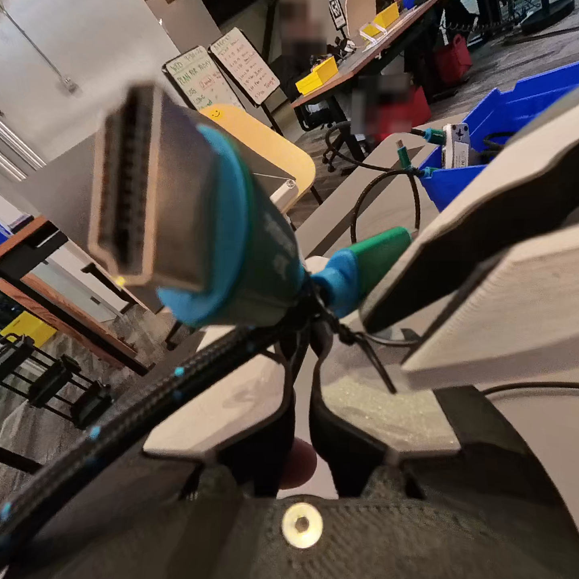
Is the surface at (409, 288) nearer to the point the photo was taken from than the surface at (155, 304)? yes
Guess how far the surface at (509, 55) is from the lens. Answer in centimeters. 279.5 cm
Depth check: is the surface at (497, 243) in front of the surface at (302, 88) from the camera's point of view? yes
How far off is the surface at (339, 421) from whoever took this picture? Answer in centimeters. 6.7 cm
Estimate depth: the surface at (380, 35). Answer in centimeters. 247.0 cm
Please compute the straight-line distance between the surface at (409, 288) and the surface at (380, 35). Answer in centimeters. 313.0 cm
